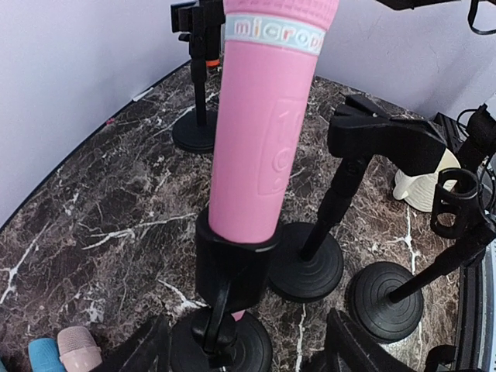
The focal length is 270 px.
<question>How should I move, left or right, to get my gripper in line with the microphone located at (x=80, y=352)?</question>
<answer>left</answer>
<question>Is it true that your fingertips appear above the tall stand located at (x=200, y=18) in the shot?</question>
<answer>no</answer>
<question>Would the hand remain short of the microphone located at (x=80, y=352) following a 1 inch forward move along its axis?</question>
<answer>yes</answer>
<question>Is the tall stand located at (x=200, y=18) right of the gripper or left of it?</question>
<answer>left</answer>
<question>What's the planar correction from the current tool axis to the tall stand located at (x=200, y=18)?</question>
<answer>left: 5.7 centimetres, up: 16.5 centimetres</answer>
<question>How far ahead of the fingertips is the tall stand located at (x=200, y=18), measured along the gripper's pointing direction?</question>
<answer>28.9 centimetres</answer>
